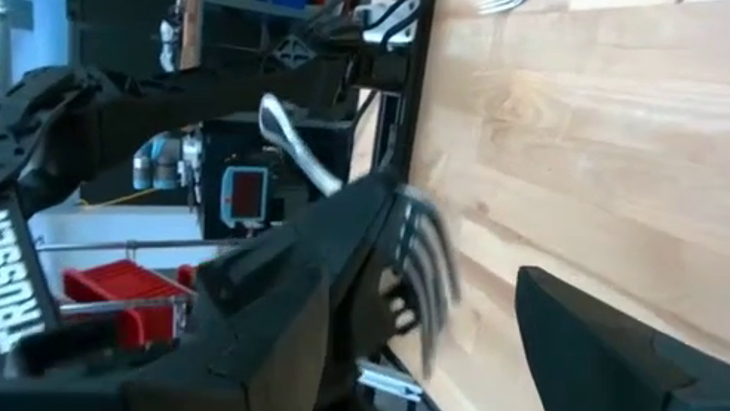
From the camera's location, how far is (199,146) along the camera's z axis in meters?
2.457

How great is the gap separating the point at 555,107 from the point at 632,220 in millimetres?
113

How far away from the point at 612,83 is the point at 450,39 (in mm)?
226

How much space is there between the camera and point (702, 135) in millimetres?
277

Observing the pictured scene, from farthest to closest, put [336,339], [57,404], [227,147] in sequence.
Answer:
[227,147] > [336,339] > [57,404]

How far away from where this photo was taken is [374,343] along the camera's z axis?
0.195 meters

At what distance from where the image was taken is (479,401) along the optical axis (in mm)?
470

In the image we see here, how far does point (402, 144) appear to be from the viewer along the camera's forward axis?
59.0cm

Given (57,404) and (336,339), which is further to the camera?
(336,339)

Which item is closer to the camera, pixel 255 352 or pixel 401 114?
pixel 255 352

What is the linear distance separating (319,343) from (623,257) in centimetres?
29.8

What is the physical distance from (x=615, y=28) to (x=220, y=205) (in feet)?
7.948

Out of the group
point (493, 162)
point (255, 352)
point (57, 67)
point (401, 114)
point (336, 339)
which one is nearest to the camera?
point (255, 352)

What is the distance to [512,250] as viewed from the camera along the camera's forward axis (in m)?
0.429

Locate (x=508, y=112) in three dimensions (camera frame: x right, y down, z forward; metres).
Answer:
(0.132, -0.086, 0.437)

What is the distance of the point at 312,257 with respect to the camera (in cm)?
16.7

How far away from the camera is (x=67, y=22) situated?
3862mm

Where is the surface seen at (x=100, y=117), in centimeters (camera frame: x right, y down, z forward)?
(-19.7, -6.5, 35.9)

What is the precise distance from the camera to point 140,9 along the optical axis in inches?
149.16

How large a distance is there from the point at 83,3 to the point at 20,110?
419.9 cm

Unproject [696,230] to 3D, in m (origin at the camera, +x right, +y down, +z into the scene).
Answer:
(0.199, 0.015, 0.279)

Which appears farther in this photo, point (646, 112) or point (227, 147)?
point (227, 147)

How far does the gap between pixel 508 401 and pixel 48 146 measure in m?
0.431
